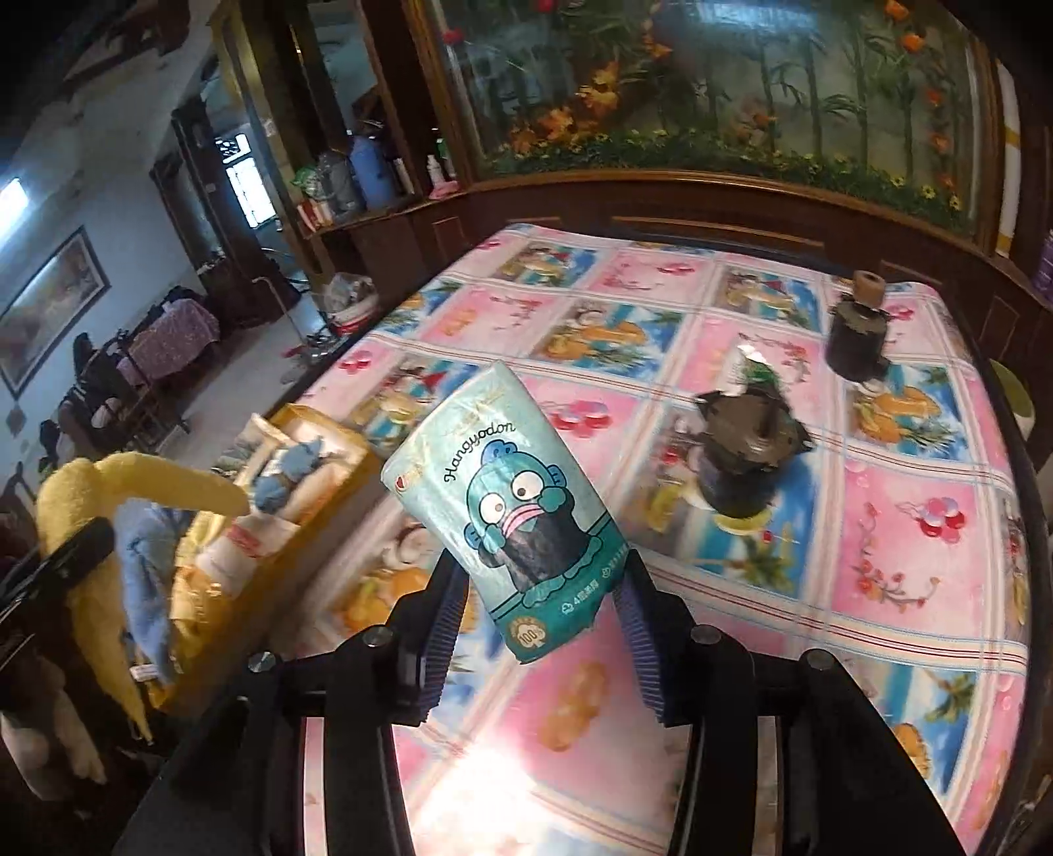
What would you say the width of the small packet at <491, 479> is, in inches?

1.6

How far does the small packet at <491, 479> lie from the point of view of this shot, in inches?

4.1

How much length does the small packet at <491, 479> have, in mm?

71

